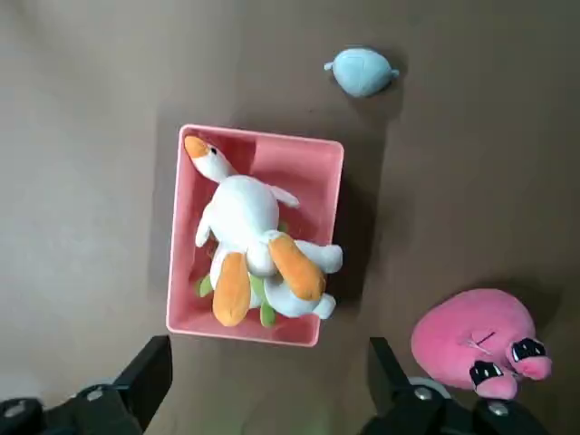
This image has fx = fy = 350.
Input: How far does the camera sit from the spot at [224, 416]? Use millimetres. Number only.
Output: 685
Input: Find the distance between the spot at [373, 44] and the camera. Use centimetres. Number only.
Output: 58.5
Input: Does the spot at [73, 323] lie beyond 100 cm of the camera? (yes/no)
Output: No.
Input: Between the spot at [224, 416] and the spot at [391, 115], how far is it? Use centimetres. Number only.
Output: 64.7
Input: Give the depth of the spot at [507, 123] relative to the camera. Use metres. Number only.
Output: 0.604
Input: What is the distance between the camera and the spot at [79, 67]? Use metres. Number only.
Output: 0.589
